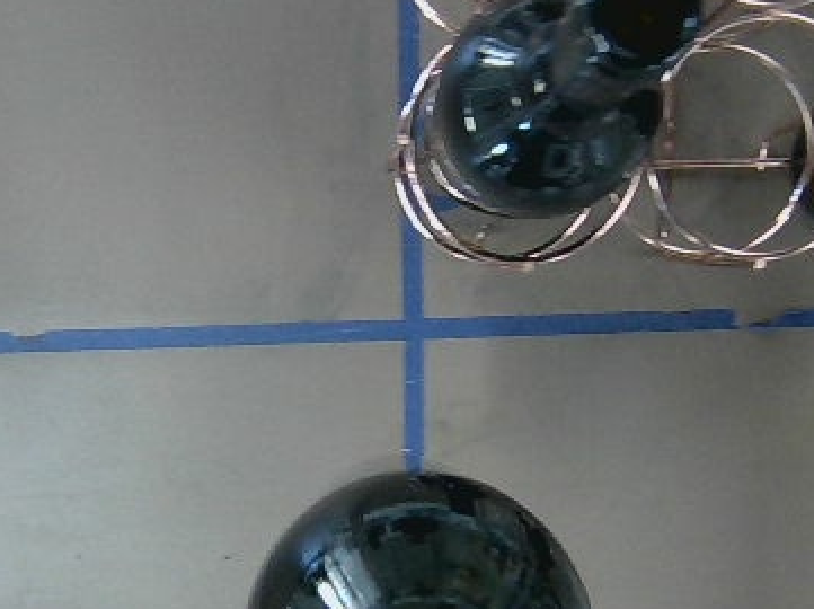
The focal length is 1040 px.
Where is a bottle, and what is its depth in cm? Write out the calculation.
Location: (549, 102)
Opposite edges: (461, 36), (659, 119)
Size in the image = sqrt((659 - 461)**2 + (119 - 36)**2) = 215 px
True size ~ 6.7 cm
Depth = focal length * true size / size in the image = 1040 * 6.7 / 215 = 32.4 cm
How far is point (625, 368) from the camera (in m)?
0.50
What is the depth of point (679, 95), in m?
0.48
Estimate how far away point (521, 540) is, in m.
0.21
